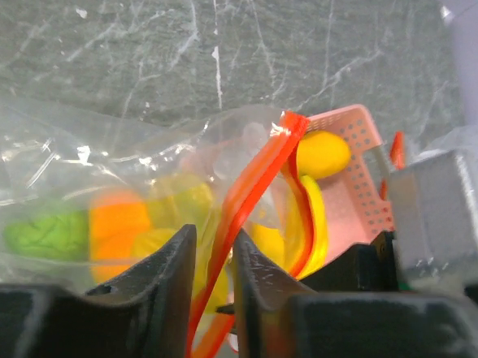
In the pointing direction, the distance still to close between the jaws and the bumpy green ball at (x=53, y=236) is 8.0 cm.
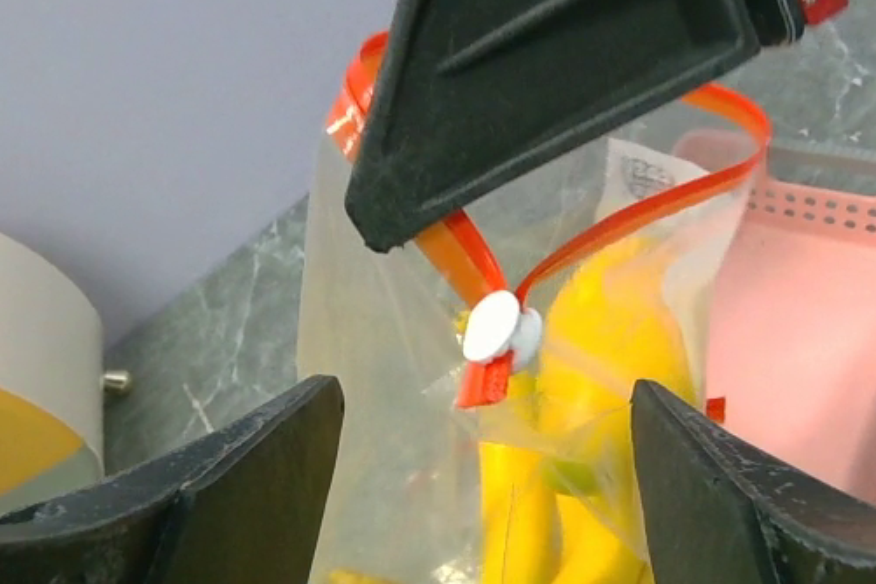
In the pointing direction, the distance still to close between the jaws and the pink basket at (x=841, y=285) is 25.6 cm.
